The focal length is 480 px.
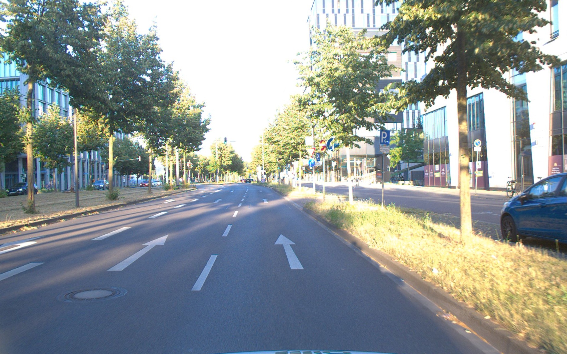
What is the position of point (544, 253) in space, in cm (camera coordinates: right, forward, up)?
(406, 755, -120)

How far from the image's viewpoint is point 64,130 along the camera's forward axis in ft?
154

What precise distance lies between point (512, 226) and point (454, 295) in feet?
17.3

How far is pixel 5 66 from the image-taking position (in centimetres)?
1799

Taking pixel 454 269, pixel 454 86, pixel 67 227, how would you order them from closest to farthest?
pixel 454 269
pixel 454 86
pixel 67 227

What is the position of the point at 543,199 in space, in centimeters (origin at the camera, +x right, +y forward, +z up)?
(483, 902, -46)

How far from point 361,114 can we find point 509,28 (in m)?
12.0

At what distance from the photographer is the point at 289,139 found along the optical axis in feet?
126

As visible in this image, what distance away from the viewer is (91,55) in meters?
19.1

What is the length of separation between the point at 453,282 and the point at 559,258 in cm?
243

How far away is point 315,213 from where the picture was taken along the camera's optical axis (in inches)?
708

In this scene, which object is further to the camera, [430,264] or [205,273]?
[205,273]

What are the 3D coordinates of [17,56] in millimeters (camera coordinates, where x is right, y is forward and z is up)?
(-10296, 18158, 4260)

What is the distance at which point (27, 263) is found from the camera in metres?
8.60

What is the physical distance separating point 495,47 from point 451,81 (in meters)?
2.87

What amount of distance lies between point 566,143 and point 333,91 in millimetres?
15597

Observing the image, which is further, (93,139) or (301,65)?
(93,139)

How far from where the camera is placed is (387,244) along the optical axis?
9149 mm

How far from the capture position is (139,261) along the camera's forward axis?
881 cm

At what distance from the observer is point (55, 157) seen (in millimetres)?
48077

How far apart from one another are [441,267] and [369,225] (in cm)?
547

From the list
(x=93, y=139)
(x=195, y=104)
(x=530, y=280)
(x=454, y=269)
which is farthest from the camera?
(x=93, y=139)

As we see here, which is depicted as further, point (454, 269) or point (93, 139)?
point (93, 139)
